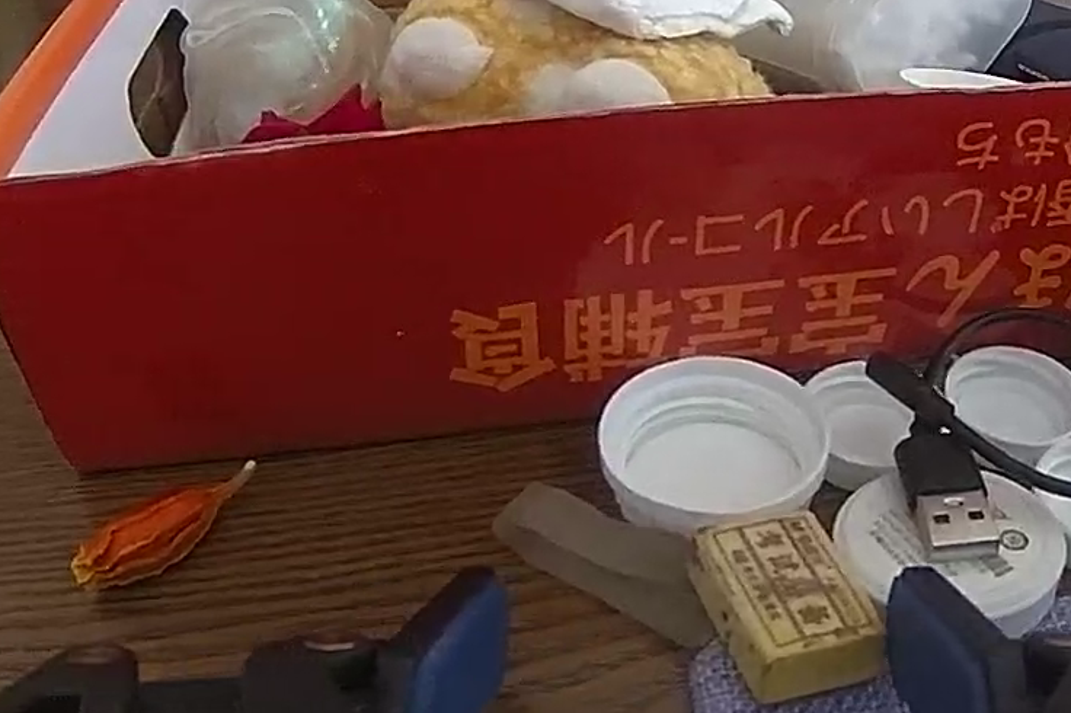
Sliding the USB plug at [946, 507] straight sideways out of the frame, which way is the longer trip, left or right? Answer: left
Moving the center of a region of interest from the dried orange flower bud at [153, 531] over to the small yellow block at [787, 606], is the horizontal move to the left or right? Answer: right
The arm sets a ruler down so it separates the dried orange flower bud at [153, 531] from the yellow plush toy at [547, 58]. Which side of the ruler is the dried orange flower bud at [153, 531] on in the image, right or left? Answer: left
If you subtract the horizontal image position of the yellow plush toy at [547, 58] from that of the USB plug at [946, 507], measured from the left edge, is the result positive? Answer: yes
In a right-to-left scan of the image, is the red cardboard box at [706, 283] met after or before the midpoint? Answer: before
